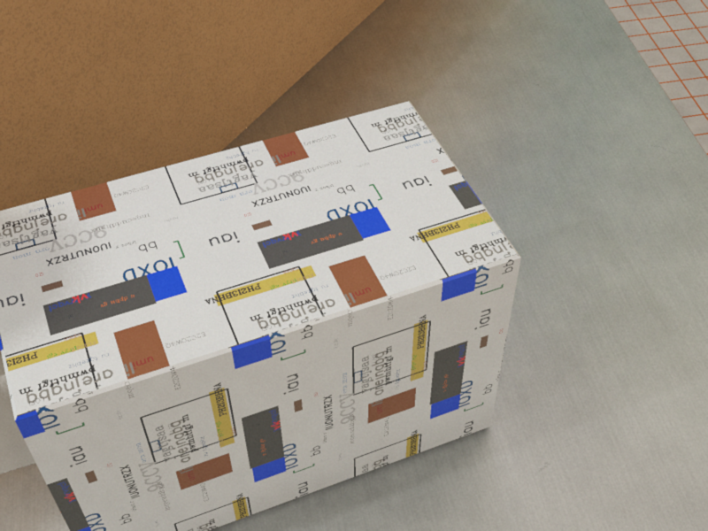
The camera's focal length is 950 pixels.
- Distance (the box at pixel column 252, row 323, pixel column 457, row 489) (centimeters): 10
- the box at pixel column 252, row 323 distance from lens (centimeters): 23
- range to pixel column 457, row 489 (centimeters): 29
